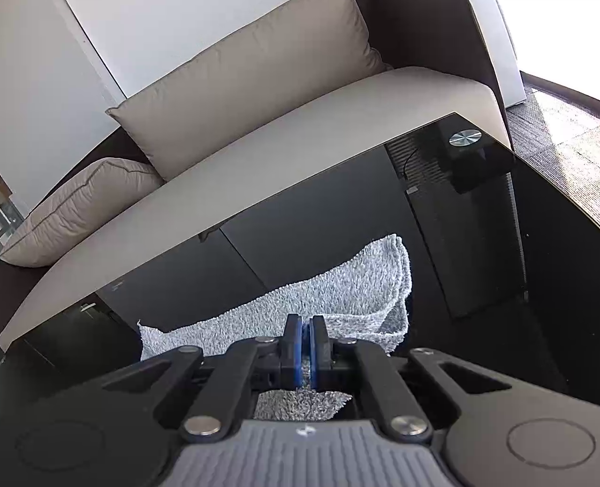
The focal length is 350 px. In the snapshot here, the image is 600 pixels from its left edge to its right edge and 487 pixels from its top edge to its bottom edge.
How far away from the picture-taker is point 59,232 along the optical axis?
1.24 metres

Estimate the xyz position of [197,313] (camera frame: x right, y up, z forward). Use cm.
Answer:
(-10.4, -7.1, 34.1)

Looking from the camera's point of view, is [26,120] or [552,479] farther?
[26,120]

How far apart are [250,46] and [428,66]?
550mm

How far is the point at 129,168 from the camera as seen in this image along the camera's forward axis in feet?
3.89

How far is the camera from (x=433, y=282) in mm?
223

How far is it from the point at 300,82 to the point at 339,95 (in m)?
0.19

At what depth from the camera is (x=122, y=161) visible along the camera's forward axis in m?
1.17

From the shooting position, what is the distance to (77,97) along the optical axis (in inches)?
51.91

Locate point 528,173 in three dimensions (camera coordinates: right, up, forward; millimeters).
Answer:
(196, 60, 249)

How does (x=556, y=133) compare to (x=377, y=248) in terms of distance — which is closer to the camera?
(x=377, y=248)

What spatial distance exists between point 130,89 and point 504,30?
5.409 feet

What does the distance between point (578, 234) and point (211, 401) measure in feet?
0.78

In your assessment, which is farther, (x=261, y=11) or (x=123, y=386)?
(x=261, y=11)

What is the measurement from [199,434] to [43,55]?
1930 millimetres

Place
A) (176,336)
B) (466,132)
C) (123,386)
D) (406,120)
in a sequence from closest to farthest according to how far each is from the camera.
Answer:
(123,386), (176,336), (466,132), (406,120)

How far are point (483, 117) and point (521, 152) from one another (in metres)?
0.60

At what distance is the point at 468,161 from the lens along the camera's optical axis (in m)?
0.31

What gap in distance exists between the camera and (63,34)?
3.725 feet

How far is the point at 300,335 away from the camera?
0.11 meters

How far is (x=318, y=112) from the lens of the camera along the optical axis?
868 mm

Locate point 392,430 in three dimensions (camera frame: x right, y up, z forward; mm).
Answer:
(16, -33, 53)

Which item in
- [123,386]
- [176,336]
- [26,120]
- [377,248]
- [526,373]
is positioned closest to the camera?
[123,386]
